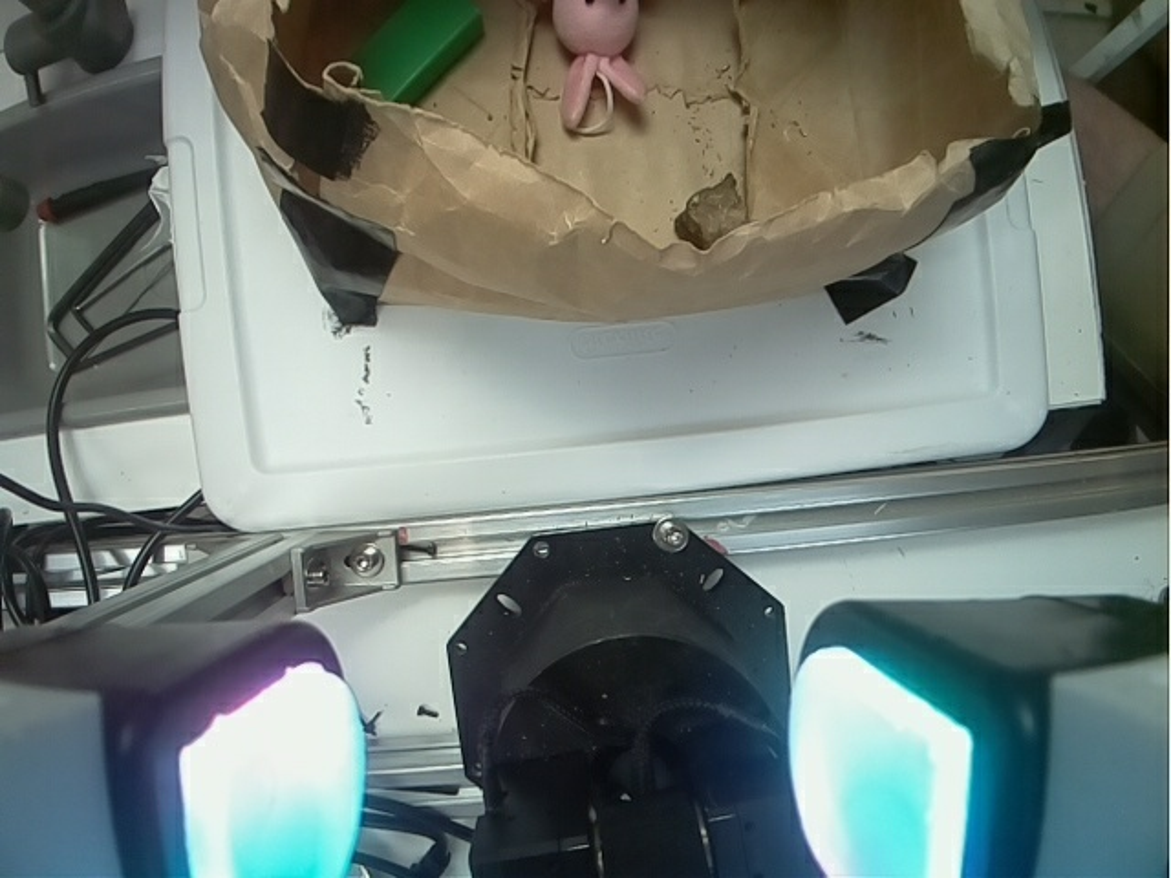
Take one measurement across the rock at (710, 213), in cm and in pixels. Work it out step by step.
Real span ≈ 3.2 cm
Edge pixels: (677, 236), (739, 194)
Span in the image = √((739 - 677)² + (236 - 194)²) = 75 px
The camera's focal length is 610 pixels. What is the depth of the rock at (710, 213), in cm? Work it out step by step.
Distance from the camera = focal length × real span / span in the image = 610 × 3.2 / 75 = 26.0 cm
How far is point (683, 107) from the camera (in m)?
0.282
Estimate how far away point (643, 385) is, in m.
0.270
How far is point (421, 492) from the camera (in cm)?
26.5
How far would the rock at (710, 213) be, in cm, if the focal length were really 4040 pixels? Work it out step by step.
Distance from the camera = focal length × real span / span in the image = 4040 × 3.2 / 75 = 172.4 cm
